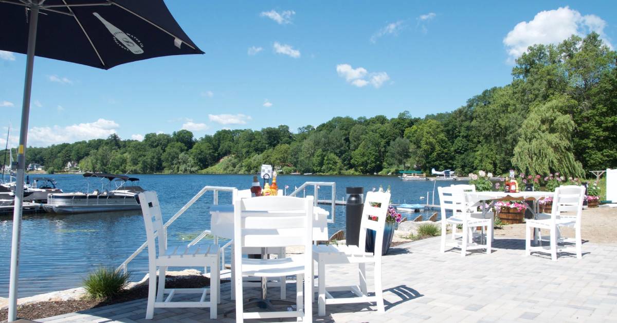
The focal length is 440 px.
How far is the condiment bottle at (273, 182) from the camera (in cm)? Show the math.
Edge pixels: (273, 171), (275, 195)
Physical span ≈ 22.9 cm
Apparent span = √((275 - 273)² + (195 - 171)²) = 24 px
Distance from the camera = focal length × physical span / apparent span = 440 × 22.9 / 24 = 419.8 cm
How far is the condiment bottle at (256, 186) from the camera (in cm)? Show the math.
Edge pixels: (256, 175), (256, 196)
Physical span ≈ 19.3 cm
Apparent span = 196 - 175 = 21 px
Distance from the camera = focal length × physical span / apparent span = 440 × 19.3 / 21 = 404.4 cm
